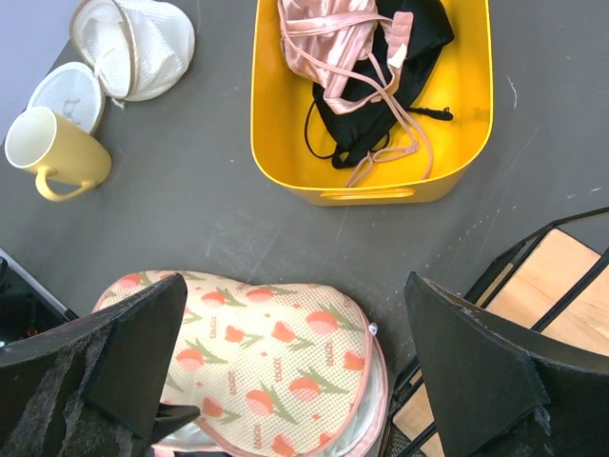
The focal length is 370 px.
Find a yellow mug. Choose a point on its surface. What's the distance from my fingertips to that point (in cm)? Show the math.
Where the fingertips would meet: pixel (295, 282), depth ≈ 14.9 cm
Yellow mug: pixel (45, 145), depth ≈ 48.1 cm
Ahead = object depth - fingertip depth = 48.1 - 14.9 = 33.2 cm
Right of the fingertips ≈ -33.5 cm
Down from the fingertips ≈ -13.3 cm
Straight-line distance = √(ahead² + right² + down²) = √(33.2² + (-33.5)² + (-13.3)²) = 49.0 cm
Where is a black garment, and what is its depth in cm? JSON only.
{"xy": [356, 132], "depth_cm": 41.5}
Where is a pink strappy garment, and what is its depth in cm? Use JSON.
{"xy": [326, 33], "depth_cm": 38.8}
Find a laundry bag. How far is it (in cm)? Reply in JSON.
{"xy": [280, 364], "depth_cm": 36.1}
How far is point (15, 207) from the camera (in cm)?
57.5
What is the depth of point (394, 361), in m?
0.382
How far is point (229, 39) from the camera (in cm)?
53.1
